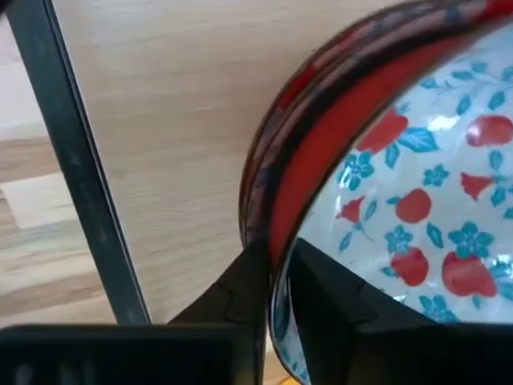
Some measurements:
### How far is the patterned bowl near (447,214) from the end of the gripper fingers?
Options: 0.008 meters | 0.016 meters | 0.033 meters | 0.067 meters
0.067 meters

